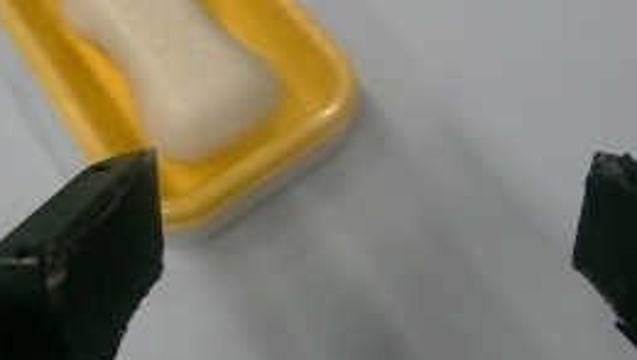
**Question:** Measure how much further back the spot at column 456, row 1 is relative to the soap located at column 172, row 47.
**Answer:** around 69 mm

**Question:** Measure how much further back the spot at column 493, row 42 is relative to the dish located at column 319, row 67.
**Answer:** around 46 mm

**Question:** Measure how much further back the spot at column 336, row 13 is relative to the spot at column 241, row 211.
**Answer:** around 51 mm

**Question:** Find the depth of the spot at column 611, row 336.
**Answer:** around 197 mm

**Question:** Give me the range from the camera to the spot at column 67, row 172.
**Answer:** around 204 mm

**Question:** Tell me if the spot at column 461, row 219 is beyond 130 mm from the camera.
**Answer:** yes

